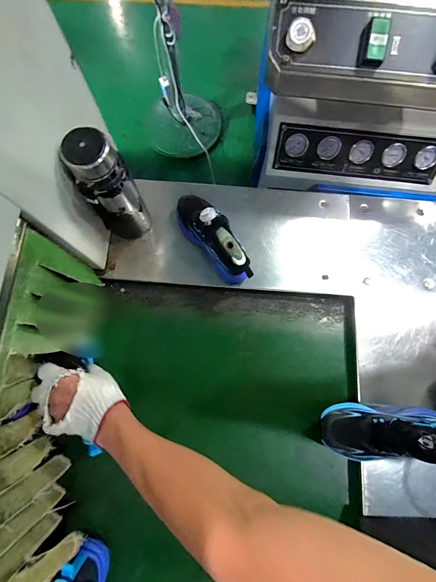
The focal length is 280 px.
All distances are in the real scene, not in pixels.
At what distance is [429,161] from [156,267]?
2.335 ft

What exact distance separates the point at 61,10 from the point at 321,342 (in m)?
2.61

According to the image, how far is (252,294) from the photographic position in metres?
0.61

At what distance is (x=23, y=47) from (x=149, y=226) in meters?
0.32

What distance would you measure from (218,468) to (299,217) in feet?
1.69

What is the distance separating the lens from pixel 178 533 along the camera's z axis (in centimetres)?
28.4

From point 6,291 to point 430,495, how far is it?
770mm

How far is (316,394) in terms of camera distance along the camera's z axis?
0.58 metres

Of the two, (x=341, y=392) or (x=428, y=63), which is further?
(x=341, y=392)

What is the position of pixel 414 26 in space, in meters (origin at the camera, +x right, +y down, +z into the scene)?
(0.290, -0.391, 0.410)

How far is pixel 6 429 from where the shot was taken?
398 mm

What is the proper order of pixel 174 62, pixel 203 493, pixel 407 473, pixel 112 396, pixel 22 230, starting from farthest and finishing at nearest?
pixel 174 62
pixel 407 473
pixel 112 396
pixel 22 230
pixel 203 493

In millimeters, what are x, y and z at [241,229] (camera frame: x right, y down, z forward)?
(52, -136, 609)

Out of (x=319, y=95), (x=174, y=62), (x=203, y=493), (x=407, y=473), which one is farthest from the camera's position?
(x=174, y=62)

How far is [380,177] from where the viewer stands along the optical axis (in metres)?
0.72

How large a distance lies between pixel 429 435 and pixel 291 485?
271mm

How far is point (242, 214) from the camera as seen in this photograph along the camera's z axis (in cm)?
61.3

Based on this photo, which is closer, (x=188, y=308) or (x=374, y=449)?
(x=374, y=449)

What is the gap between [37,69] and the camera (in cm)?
42.8

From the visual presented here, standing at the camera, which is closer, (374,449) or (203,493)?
(203,493)

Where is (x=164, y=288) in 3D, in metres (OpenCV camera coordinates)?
(-0.116, -0.005, 0.607)

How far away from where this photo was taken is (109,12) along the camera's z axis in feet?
6.04

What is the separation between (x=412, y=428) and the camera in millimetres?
442
